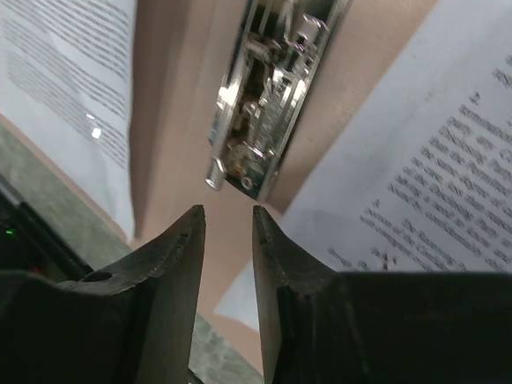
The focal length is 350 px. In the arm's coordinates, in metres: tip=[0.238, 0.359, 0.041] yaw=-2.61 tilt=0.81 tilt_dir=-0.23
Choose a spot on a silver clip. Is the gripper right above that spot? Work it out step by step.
Silver clip: at (298, 3)
Where the gripper would land: (256, 196)
Error right in the picture ~ 0.017 m
Error up in the picture ~ 0.083 m
Picture right, in the arm's axes = (cos(yaw), sin(yaw)) = (cos(-2.61), sin(-2.61)) = (-0.862, -0.507)
Picture up, in the arm's axes = (-sin(yaw), cos(yaw)) = (0.507, -0.862)
Move = error right * picture right + error up * picture up = 0.017 * (-0.862, -0.507) + 0.083 * (0.507, -0.862) = (0.027, -0.080) m
Target = tip + move = (0.238, 0.359) + (0.027, -0.080) = (0.265, 0.279) m
Length of the move = sqrt(0.027**2 + (-0.080)**2) = 0.084 m
Lined up (within 0.02 m)? 0.084 >= 0.02, so no
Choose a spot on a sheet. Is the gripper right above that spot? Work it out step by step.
Sheet: at (61, 16)
Where the gripper would land: (256, 196)
Error right in the picture ~ -0.151 m
Error up in the picture ~ 0.086 m
Picture right, in the arm's axes = (cos(yaw), sin(yaw)) = (cos(-2.61), sin(-2.61)) = (-0.862, -0.507)
Picture up, in the arm's axes = (-sin(yaw), cos(yaw)) = (0.507, -0.862)
Move = error right * picture right + error up * picture up = -0.151 * (-0.862, -0.507) + 0.086 * (0.507, -0.862) = (0.174, 0.002) m
Target = tip + move = (0.238, 0.359) + (0.174, 0.002) = (0.412, 0.361) m
Length of the move = sqrt(0.174**2 + 0.002**2) = 0.174 m
Lined up (within 0.02 m)? 0.174 >= 0.02, so no
